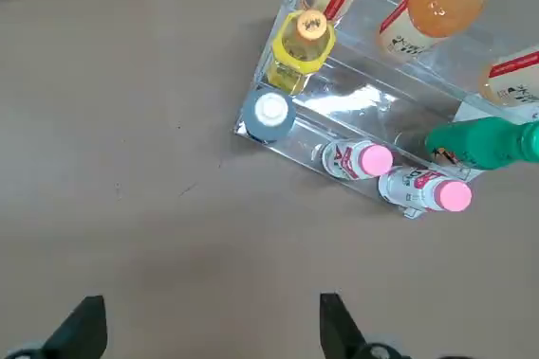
[request] If the green bottle located at (489, 143) is pushed straight away from the small yellow bottle located at (304, 43), which way does the green bottle located at (489, 143) slide in the image, left or right?
[reply] right
[request] If you pan a magnifier upward starting at the photo's bottom edge, which of the small yellow bottle located at (304, 43) or the green bottle located at (489, 143) does it pass over first?
[reply] the green bottle
[request] Taking rightward in the camera view as positive, is the sideways position of the green bottle located at (489, 143) minus that of the gripper negative or positive?
[reply] positive
[request] From the camera's point of view, which way should the gripper move to get away from the small yellow bottle located at (304, 43), left or right?
[reply] left
